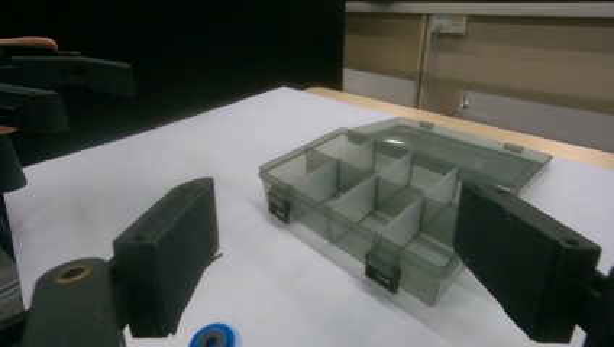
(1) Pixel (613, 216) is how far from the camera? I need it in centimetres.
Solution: 28.4 centimetres
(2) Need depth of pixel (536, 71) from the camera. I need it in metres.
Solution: 1.264 metres
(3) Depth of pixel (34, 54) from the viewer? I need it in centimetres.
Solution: 25.9 centimetres
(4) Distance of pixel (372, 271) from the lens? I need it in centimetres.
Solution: 23.2 centimetres
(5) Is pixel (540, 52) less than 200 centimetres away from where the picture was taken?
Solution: yes
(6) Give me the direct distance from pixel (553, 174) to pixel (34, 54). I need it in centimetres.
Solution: 51.7 centimetres
